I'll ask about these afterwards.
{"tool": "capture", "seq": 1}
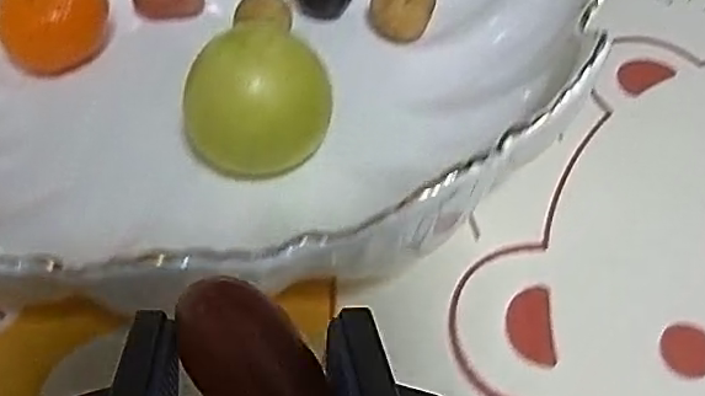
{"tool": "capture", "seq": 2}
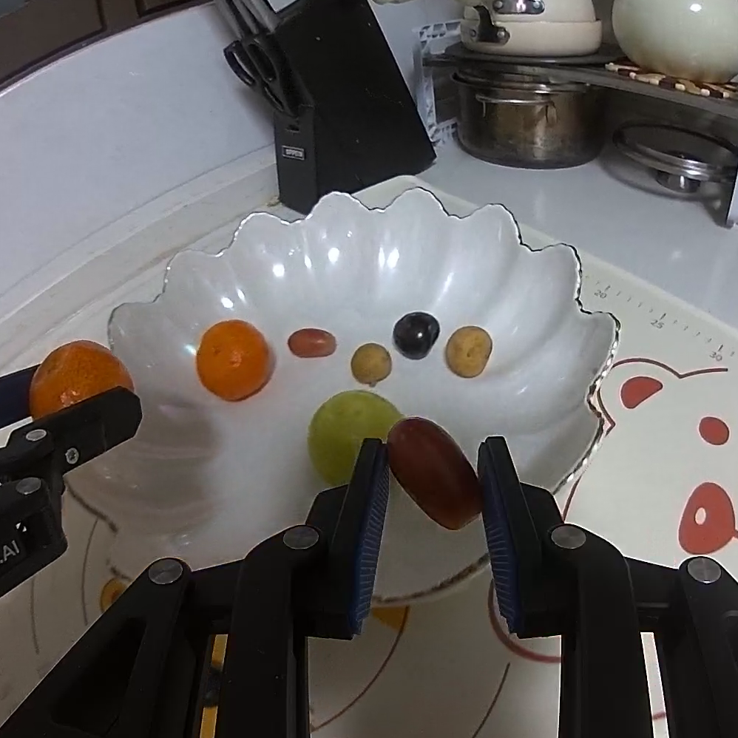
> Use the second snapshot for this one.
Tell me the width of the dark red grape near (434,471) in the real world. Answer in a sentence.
Width-wise, the dark red grape near (434,471) comes in at 0.02 m.
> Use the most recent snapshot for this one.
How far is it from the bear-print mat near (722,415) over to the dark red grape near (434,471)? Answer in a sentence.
Taking depth into account, the bear-print mat near (722,415) and the dark red grape near (434,471) are 0.21 m apart.
